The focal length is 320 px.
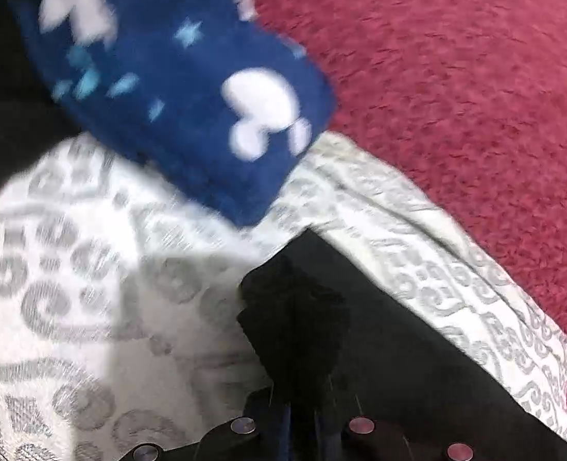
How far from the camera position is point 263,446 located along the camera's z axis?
0.213ft

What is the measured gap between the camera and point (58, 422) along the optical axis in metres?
0.091

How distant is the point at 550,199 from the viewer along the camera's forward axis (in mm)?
302

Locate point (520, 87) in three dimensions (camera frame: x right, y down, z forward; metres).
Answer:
(0.265, -0.179, 0.263)

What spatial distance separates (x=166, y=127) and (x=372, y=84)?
0.789ft

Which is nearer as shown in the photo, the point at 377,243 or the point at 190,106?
the point at 190,106

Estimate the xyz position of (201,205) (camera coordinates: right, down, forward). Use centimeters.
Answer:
(-5.7, -1.8, 21.6)

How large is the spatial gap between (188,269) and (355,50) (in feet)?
0.977

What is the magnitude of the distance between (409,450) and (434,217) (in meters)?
0.288

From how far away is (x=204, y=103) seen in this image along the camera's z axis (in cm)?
21.4

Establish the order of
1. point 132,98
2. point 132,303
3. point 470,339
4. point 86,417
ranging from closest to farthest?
point 86,417 → point 132,303 → point 132,98 → point 470,339

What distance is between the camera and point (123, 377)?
0.391ft

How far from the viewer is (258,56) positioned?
0.866 ft

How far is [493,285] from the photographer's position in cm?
30.6

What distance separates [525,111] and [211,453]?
41.8 cm

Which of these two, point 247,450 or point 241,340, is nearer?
point 247,450

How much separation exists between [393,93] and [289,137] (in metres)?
0.158

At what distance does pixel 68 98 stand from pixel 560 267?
23.04 inches

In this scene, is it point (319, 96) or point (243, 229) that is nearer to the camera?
point (243, 229)

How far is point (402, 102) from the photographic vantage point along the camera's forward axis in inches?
12.87

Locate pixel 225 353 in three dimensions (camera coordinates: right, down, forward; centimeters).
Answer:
(-3.0, 6.1, 14.9)

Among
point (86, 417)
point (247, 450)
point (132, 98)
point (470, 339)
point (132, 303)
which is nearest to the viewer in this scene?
point (247, 450)

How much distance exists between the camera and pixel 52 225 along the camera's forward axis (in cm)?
15.5
